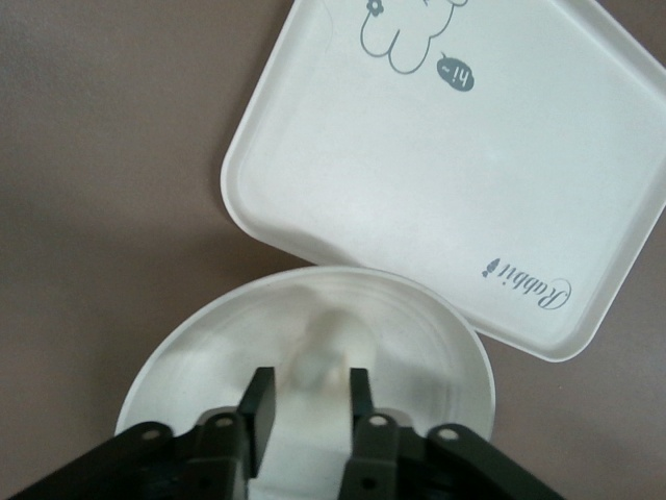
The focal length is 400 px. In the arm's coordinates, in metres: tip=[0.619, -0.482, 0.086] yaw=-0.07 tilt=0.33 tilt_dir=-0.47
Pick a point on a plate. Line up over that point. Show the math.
Plate: pixel (313, 323)
Spot straight below the gripper: (287, 353)
Error right in the image: about 0.014 m
Error up in the image: about 0.016 m
Image right, in the arm's axes = (cos(yaw), sin(yaw)) = (cos(-0.07), sin(-0.07)) = (0.998, -0.070)
Image up, in the arm's axes = (-sin(yaw), cos(yaw)) = (0.070, 0.998)
Move = error right * image right + error up * image up = 0.014 * (0.998, -0.070) + 0.016 * (0.070, 0.998) = (0.015, 0.015) m
Goal = tip + move = (0.619, -0.482) + (0.015, 0.015) = (0.634, -0.467) m
Distance to move = sqrt(0.015^2 + 0.015^2) = 0.021 m
Lined up to begin with (within 0.02 m)? 0.021 >= 0.02, so no
